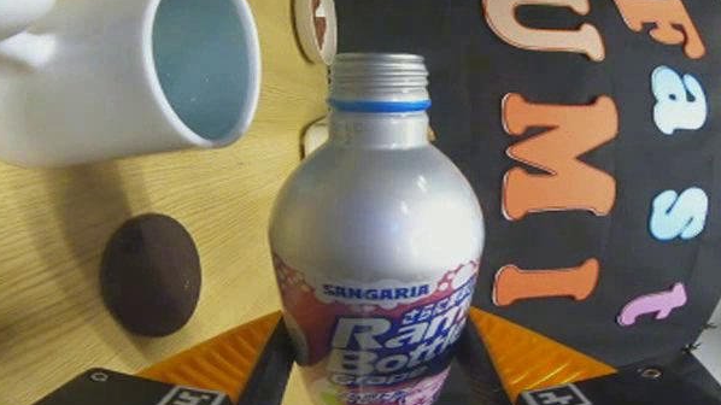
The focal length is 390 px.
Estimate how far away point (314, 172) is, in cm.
10.6
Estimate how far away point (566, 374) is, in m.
0.085
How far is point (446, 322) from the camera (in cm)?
11.2
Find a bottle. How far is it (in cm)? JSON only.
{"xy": [379, 216], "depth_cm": 9.7}
